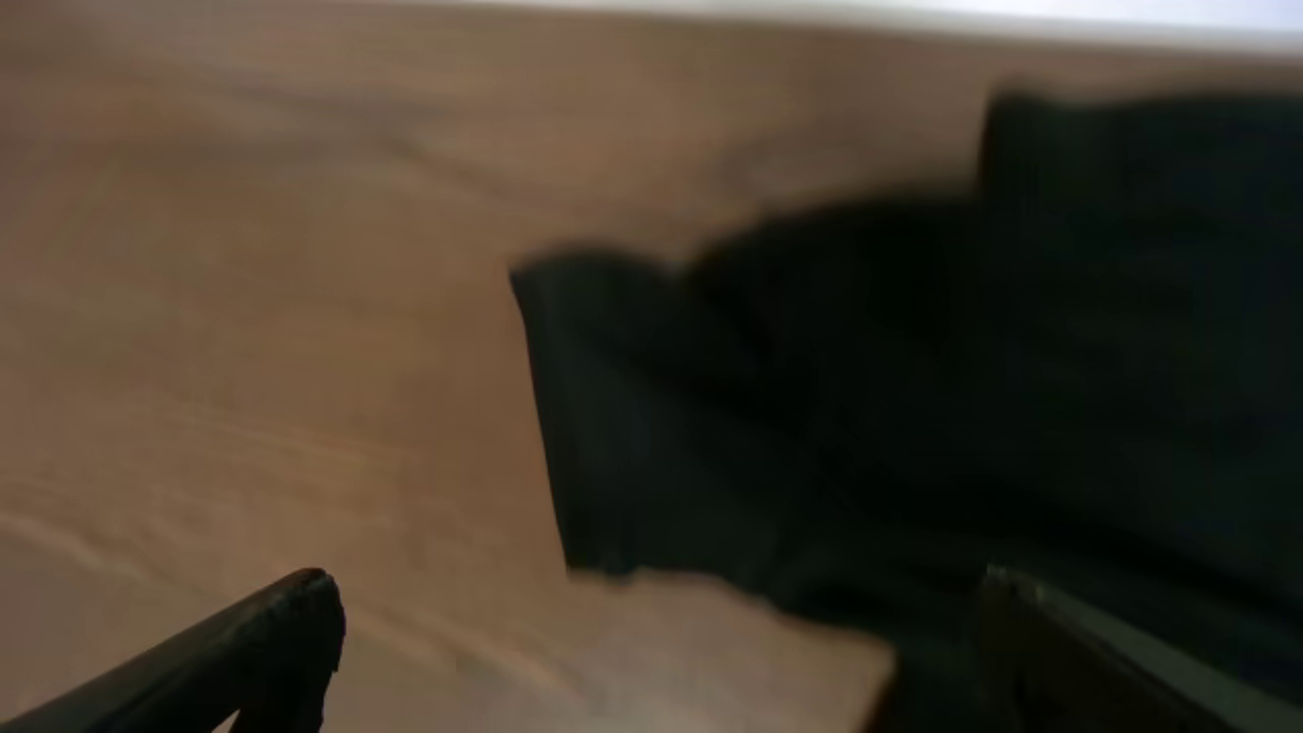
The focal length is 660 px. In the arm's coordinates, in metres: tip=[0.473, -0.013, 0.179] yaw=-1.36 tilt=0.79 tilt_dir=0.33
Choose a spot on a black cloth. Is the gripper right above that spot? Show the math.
Black cloth: at (943, 385)
Where the gripper would land: (706, 594)
Error right in the picture ≈ 0.103 m
Error up in the picture ≈ 0.086 m
Picture right, in the arm's axes = (cos(yaw), sin(yaw)) = (cos(-1.36), sin(-1.36)) = (0.209, -0.978)
Picture up, in the arm's axes = (-sin(yaw), cos(yaw)) = (0.978, 0.209)
Move = error right × picture right + error up × picture up = 0.103 × (0.209, -0.978) + 0.086 × (0.978, 0.209) = (0.106, -0.083) m
Target = tip + move = (0.473, -0.013) + (0.106, -0.083) = (0.579, -0.096) m
Distance to move = √(0.106² + (-0.083)²) = 0.135 m
Lined up (within 0.02 m)? 0.135 ≥ 0.02, so no
